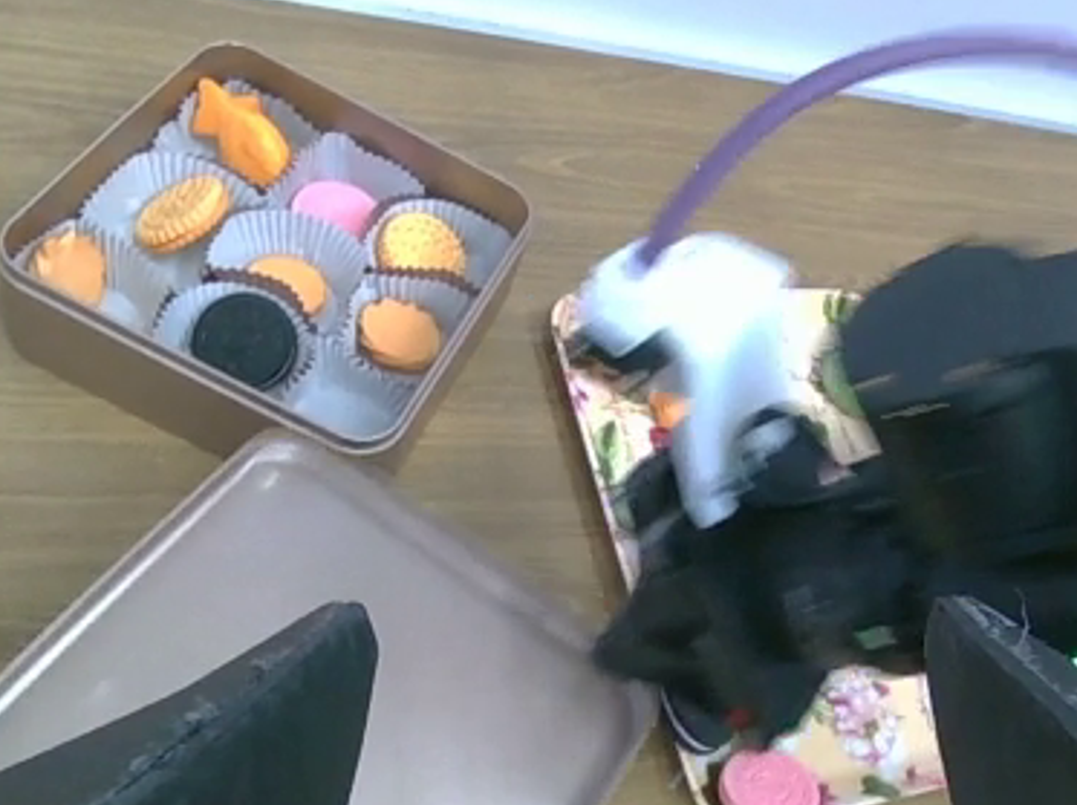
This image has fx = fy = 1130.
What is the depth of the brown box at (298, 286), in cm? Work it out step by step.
Real size ≈ 19.9 cm
Edge pixels: (69, 166), (458, 370)
Size in the image = sqrt((458 - 69)^2 + (370 - 166)^2) = 439 px
Distance from the camera = focal length * real size / size in the image = 1130 * 19.9 / 439 = 51.2 cm
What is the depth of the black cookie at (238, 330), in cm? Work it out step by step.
Real size ≈ 4.8 cm
Edge pixels: (203, 313), (296, 359)
Size in the image = sqrt((296 - 203)^2 + (359 - 313)^2) = 104 px
Distance from the camera = focal length * real size / size in the image = 1130 * 4.8 / 104 = 52.2 cm
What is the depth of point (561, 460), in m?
0.57
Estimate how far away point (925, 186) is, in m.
0.80
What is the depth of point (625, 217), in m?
0.68
